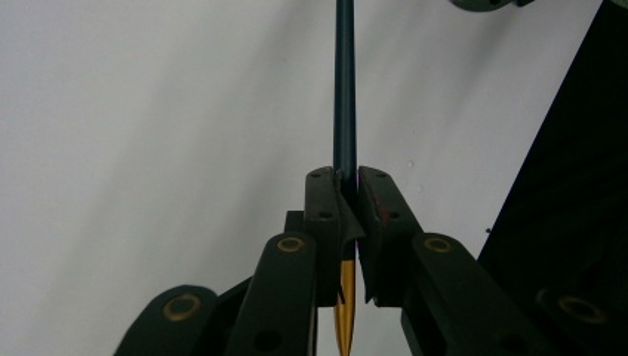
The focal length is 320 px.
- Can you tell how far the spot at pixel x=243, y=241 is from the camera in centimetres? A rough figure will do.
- 18 cm
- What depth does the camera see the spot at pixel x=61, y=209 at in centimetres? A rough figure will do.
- 18 cm
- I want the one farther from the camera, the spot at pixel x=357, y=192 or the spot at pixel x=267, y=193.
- the spot at pixel x=267, y=193
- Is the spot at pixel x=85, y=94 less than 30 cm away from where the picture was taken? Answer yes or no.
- yes
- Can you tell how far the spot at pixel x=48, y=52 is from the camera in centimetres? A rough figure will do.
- 18 cm
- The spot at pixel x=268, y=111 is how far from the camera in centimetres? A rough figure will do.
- 18 cm
